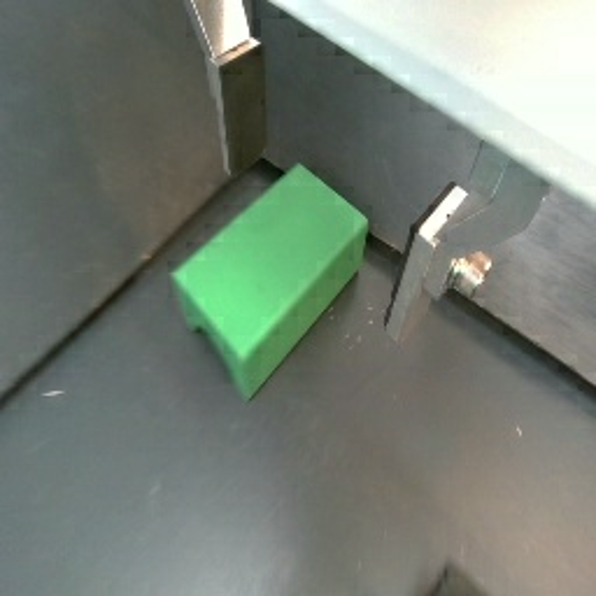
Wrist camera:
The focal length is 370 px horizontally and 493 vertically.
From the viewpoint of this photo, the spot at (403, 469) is 7.3in away.
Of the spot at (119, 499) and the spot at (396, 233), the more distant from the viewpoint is the spot at (396, 233).
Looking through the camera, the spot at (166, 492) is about 7.0in away.
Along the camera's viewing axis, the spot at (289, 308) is 7.4in out.
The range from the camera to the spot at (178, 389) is 8.0in.
